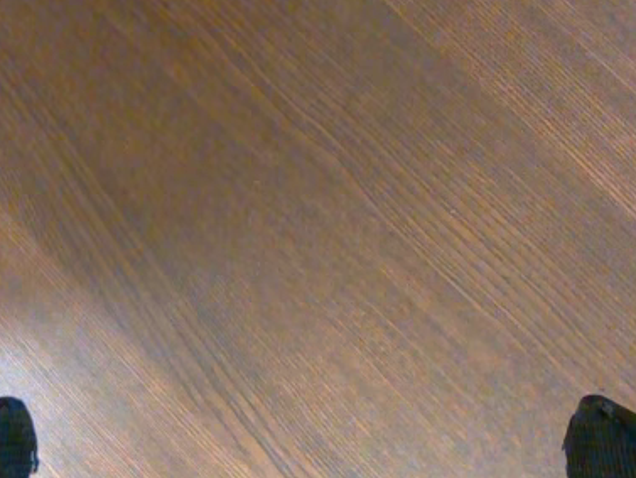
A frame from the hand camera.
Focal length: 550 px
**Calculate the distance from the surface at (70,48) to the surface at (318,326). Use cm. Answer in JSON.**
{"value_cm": 26.3}

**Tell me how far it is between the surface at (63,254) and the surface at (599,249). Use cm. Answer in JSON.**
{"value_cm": 35.3}

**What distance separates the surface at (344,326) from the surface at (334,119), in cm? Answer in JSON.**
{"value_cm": 13.7}

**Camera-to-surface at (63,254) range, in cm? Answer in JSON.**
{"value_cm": 37.3}

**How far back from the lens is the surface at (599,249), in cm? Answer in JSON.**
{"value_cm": 34.7}

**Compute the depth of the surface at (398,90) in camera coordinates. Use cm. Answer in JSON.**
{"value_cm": 36.3}

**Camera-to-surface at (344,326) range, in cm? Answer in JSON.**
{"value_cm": 35.5}

